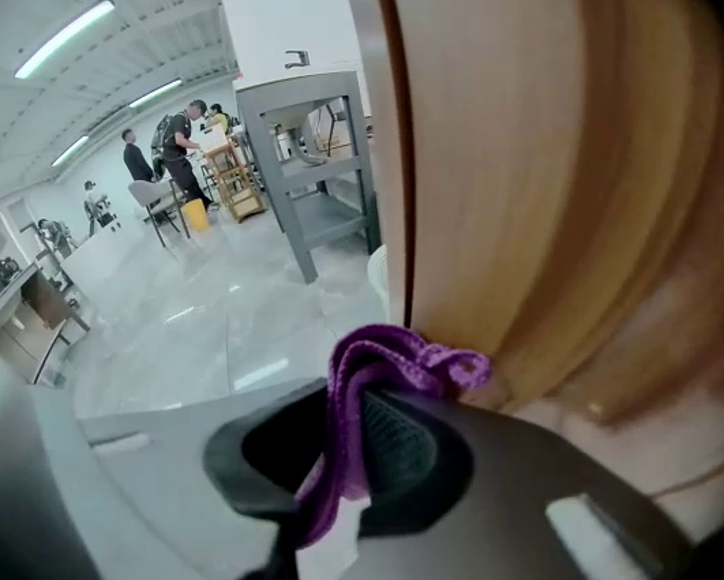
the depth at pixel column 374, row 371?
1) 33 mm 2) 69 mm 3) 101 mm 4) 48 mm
3) 101 mm
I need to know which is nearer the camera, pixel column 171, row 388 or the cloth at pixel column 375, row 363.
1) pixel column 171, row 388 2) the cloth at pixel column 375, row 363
2) the cloth at pixel column 375, row 363
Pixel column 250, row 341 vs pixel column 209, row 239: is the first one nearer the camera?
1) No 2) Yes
2) Yes
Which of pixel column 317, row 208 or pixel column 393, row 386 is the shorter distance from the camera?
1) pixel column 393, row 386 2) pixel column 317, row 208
1) pixel column 393, row 386
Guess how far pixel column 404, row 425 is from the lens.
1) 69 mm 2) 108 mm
1) 69 mm
